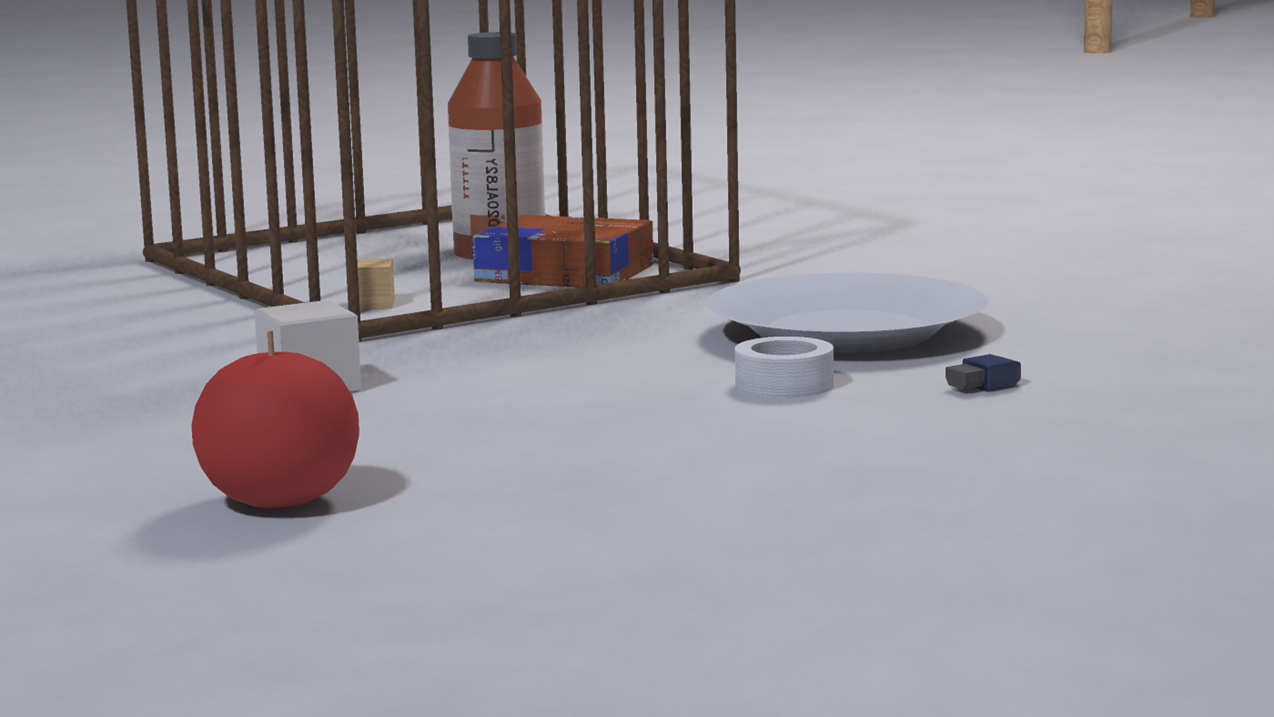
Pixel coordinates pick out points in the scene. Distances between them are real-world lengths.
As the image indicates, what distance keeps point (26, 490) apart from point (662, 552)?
0.29 metres

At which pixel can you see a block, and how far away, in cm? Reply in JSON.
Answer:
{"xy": [376, 284], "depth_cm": 137.7}

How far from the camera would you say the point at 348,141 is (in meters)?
1.27

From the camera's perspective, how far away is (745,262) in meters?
1.49

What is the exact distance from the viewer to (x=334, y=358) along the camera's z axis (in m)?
1.18

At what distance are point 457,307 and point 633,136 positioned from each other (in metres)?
0.70

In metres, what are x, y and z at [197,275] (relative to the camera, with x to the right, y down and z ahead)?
(-0.262, -0.050, 1.462)

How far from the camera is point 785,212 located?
1.65m

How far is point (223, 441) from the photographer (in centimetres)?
97.7

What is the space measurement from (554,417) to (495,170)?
39.1 centimetres

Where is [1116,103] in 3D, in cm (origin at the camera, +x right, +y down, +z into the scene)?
(41.9, -22.3, 213.8)

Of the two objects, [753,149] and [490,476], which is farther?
[753,149]

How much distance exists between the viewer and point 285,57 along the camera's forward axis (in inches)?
61.36

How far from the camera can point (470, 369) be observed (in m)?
1.23

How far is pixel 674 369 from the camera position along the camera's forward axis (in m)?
1.22

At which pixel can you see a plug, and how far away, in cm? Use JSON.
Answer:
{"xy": [985, 373], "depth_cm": 116.2}

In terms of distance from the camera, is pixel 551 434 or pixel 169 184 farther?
pixel 169 184

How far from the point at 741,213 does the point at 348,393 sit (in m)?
0.69

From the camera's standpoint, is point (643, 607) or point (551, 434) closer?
point (643, 607)
